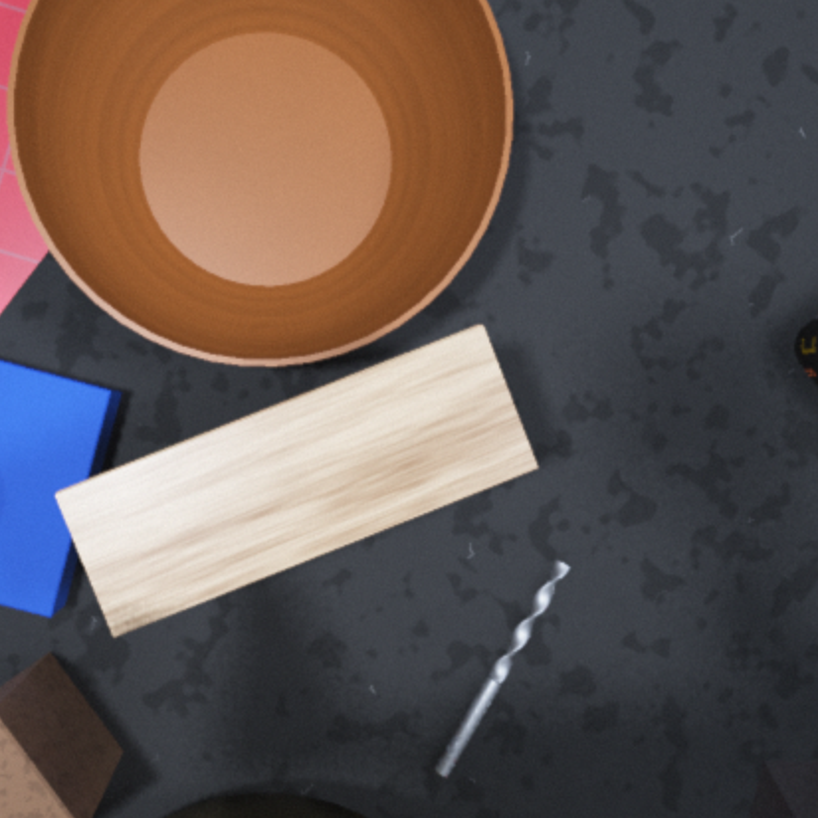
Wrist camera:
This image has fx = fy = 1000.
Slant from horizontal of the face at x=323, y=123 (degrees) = 0°
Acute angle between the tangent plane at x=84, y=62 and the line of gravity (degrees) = 30°
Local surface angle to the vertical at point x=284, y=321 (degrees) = 35°
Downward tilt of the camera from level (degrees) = 83°
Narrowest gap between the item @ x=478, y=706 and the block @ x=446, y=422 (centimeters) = 4 centimetres
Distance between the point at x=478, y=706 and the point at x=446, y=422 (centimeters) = 12 centimetres
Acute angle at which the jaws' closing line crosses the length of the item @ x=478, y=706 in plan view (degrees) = 61°
